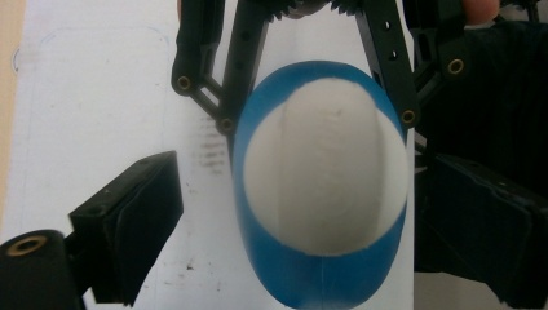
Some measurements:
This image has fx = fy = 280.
The range from the camera to the spot at pixel (124, 63) is 355 mm.
From the viewpoint of this photo, the spot at pixel (160, 269) is 331 mm away.
The range from the camera to the spot at pixel (17, 231) is 347 mm.
Straight-line distance, the spot at pixel (17, 231) to the spot at pixel (135, 127): 197 mm.
The distance between the lens and the spot at pixel (101, 124) is 351 mm.
